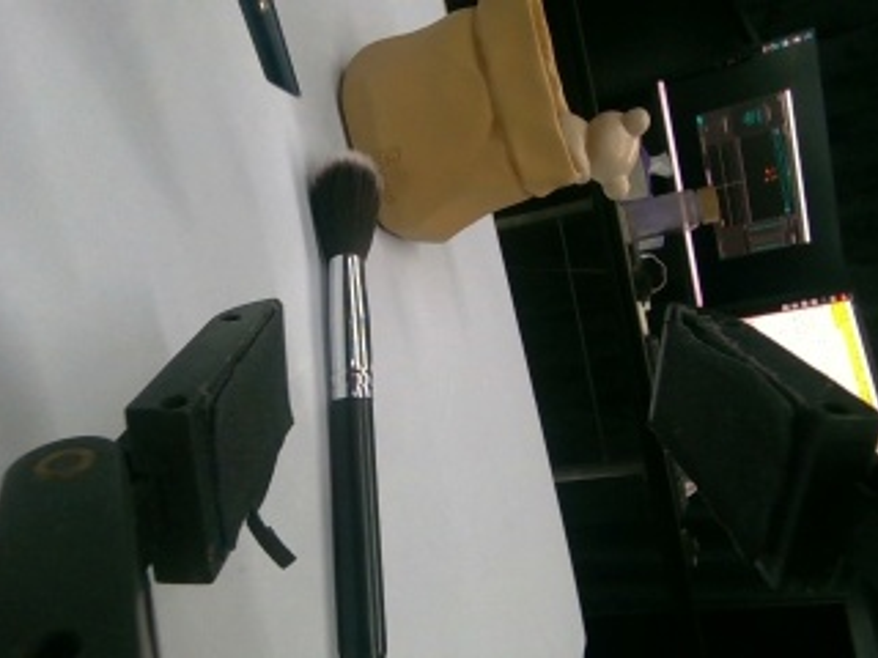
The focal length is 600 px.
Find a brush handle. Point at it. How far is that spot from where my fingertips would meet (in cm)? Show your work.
Where the fingertips would meet: pixel (471, 363), depth ≈ 11.2 cm
Brush handle: pixel (349, 412), depth ≈ 17.3 cm
Ahead = object depth − fingertip depth = 17.3 − 11.2 = 6.1 cm
Right of the fingertips ≈ -3.0 cm
Down from the fingertips ≈ 1.8 cm
Total distance = √(ahead² + right² + down²) = √(6.1² + (-3.0)² + 1.8²) = 7.0 cm
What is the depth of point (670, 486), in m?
1.12
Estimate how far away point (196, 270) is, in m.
0.14
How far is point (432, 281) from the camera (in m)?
0.28
